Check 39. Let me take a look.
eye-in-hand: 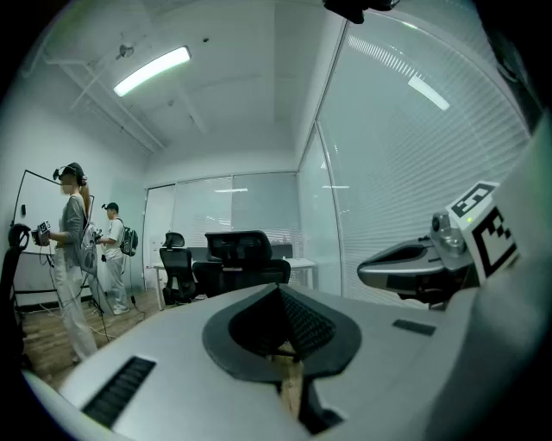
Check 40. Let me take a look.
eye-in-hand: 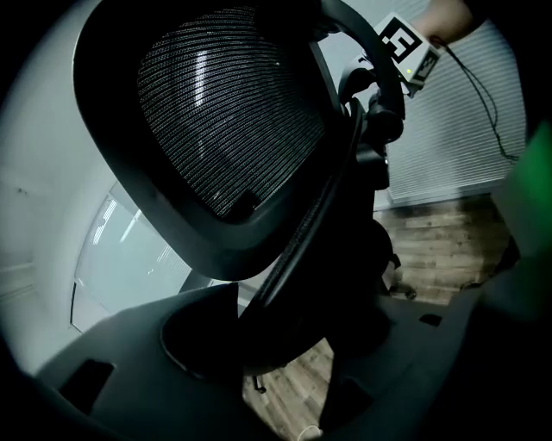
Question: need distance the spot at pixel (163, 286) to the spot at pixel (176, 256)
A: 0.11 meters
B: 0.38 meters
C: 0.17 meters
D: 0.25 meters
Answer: B

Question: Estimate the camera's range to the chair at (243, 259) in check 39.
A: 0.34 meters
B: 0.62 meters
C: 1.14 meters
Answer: B

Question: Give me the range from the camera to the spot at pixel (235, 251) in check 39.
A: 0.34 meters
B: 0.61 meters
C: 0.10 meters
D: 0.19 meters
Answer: B

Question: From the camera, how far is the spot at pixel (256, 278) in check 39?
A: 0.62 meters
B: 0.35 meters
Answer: A

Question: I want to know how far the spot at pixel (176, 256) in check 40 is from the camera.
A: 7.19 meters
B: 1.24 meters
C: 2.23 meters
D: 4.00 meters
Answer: B

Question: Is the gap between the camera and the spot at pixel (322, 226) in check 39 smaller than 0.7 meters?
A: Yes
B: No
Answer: B

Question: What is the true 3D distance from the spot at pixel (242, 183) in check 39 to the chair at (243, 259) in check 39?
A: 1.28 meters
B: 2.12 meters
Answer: B

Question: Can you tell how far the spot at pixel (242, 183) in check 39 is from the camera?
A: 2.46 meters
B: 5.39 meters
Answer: A

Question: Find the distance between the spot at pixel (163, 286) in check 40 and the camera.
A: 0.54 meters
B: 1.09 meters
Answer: B

